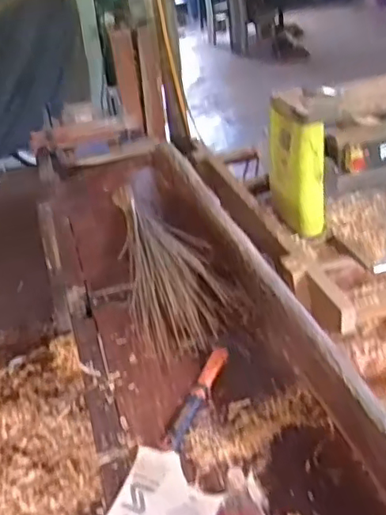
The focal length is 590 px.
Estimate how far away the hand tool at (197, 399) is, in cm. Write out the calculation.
Edge pixels: (223, 347), (169, 449)
Physical size parallel to the image plane ≈ 21.5 cm
Apparent size = √((223 - 169)² + (449 - 347)²) = 115 px
Distance from the camera = focal length · physical size / apparent size = 590 · 21.5 / 115 = 110.3 cm
